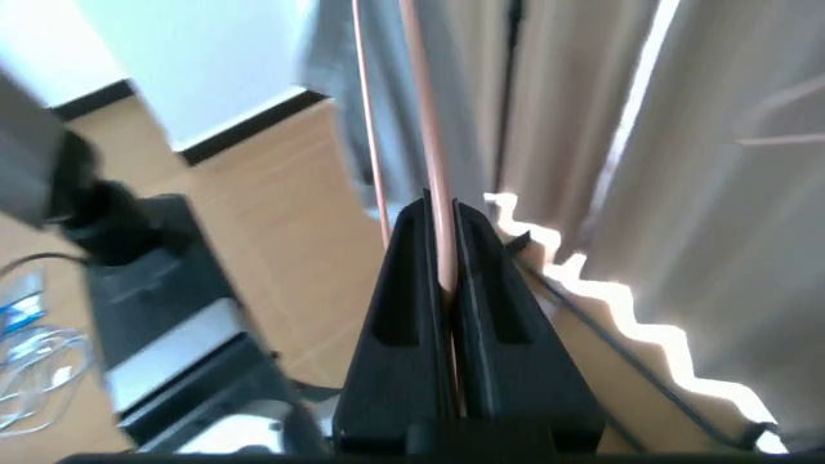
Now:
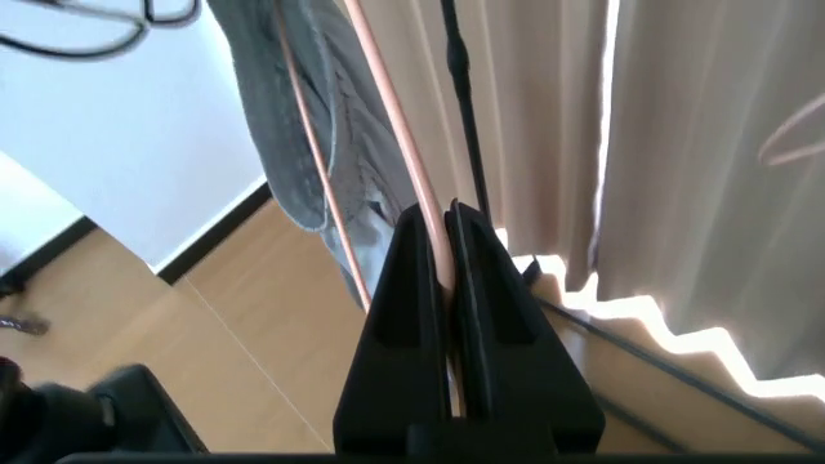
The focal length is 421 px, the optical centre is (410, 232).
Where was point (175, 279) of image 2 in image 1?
[196, 162]
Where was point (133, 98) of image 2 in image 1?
out of view
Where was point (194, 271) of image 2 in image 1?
[215, 159]
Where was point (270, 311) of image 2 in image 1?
[278, 212]
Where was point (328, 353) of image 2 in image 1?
[322, 263]
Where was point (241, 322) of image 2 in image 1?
[249, 216]
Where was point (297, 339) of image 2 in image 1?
[297, 243]
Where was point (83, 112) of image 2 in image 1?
out of view
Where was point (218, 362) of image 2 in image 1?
[220, 245]
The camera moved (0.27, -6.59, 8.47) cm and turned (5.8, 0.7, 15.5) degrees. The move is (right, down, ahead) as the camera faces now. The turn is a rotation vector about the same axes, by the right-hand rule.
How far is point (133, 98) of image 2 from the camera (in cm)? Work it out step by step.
In image 1: out of view, so can't triangulate
Depth by eye ≈ 148.4 cm
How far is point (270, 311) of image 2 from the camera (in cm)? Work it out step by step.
In image 1: (278, 212)
Lens distortion: small
Corrected for the turn = (278, 212) rotated by (-5.8, -0.7, -15.5) degrees = (277, 291)
Parallax in y = 291 - 311 = -20 px
Pixels from centre = 291 - 232 = 59 px
Depth = (focal length * move down - pixels from centre * move ahead) / parallax = (421 * (-6.59) - 59 * 8.47) / (-20) = (-2774.39 - 499.73) / (-20) = -3274.12 / (-20) = 163.7 cm
